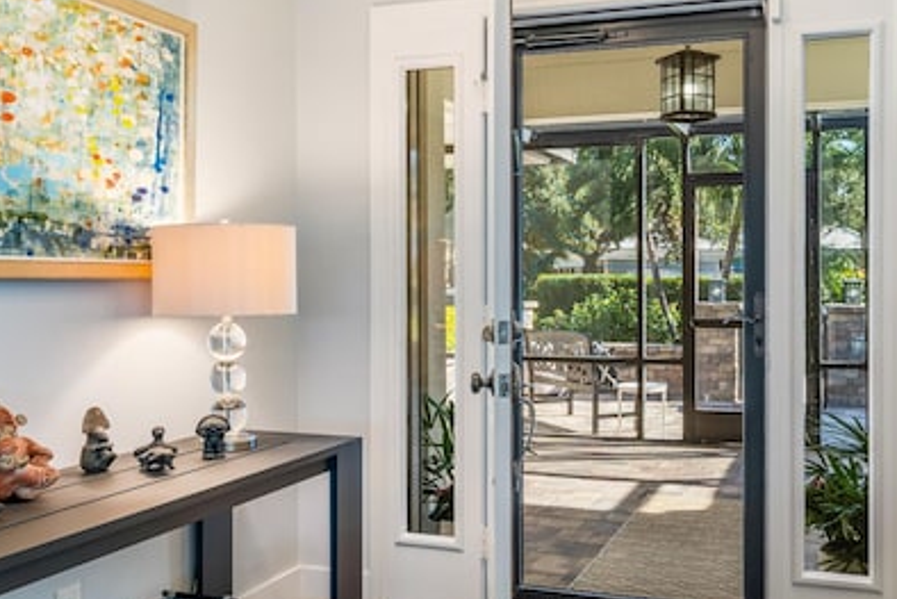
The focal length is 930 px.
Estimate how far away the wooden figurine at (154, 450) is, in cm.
238.7
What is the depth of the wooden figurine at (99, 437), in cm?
235.6
